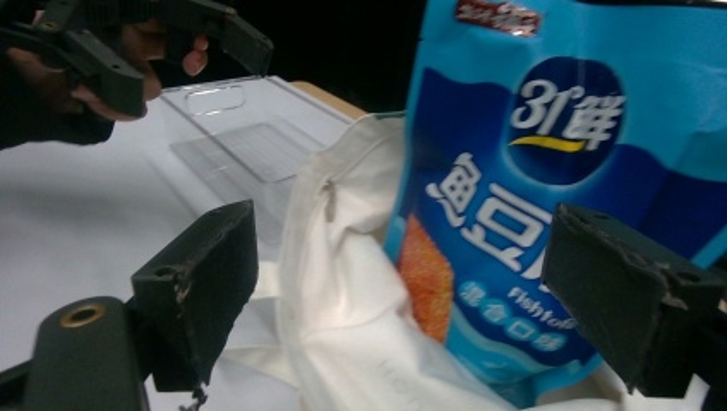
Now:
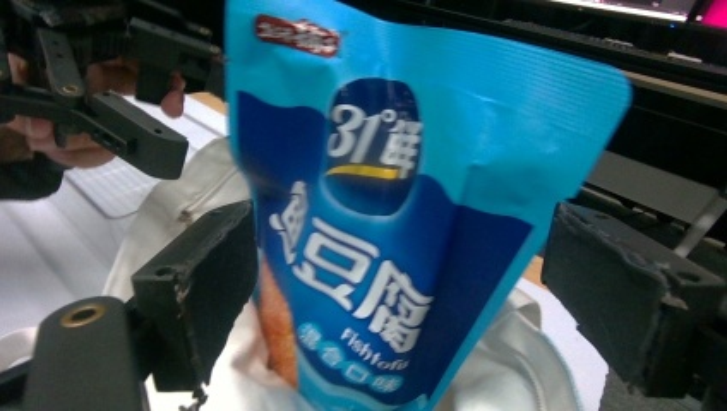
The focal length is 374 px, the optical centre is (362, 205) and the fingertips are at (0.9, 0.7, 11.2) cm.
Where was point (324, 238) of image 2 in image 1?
[500, 203]
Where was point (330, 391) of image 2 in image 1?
[484, 346]
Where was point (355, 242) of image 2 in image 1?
[530, 208]
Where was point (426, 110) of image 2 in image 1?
[629, 85]
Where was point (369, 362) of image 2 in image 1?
[538, 319]
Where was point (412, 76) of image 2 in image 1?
[611, 54]
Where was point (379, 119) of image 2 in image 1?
[567, 95]
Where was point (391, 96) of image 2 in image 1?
[581, 74]
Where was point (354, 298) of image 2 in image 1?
[522, 261]
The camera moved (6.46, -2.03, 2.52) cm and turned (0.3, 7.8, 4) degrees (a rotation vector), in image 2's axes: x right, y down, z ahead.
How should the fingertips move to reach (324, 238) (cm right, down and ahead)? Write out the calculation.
In image 1: (500, 203)
Lens distortion: small
With the camera's turn undone = (500, 203) rotated by (-0.3, -7.8, -4) degrees = (444, 197)
Disparity in x = 444 - 324 = 120 px
Pixels from centre = 444 - 362 = 82 px
Depth = (focal length * move right - pixels from centre * move ahead) / disparity = (374 * 6.46 - 82 * 2.52) / 120 = (2416.04 - 206.64) / 120 = 2209.4 / 120 = 18.4 cm
Right of the camera = (x - centre x) * depth / focal length = (324 - 362) * 18.4 / 374 = -1.9 cm
Down from the camera = (y - centre y) * depth / focal length = (238 - 205) * 18.4 / 374 = 1.6 cm
Offset = (right, down, depth) - fingertips = (-1.9, 1.6, 18.4) - (0.9, 0.7, 11.2) = (-2.8, 0.9, 7.2) cm
Would the fingertips close on that exact spot? no
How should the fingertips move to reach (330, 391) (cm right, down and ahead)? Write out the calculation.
In image 1: (484, 346)
Lens distortion: small
With the camera's turn undone = (484, 346) rotated by (-0.3, -7.8, -4) degrees = (439, 336)
Disparity in x = 439 - 330 = 109 px
Pixels from centre = 439 - 362 = 77 px
Depth = (focal length * move right - pixels from centre * move ahead) / disparity = (374 * 6.46 - 77 * 2.52) / 109 = (2416.04 - 194.04) / 109 = 2222 / 109 = 20.4 cm
Right of the camera = (x - centre x) * depth / focal length = (330 - 362) * 20.4 / 374 = -1.7 cm
Down from the camera = (y - centre y) * depth / focal length = (391 - 205) * 20.4 / 374 = 10.1 cm
Offset = (right, down, depth) - fingertips = (-1.7, 10.1, 20.4) - (0.9, 0.7, 11.2) = (-2.6, 9.4, 9.2) cm
Would the fingertips close on that exact spot? no
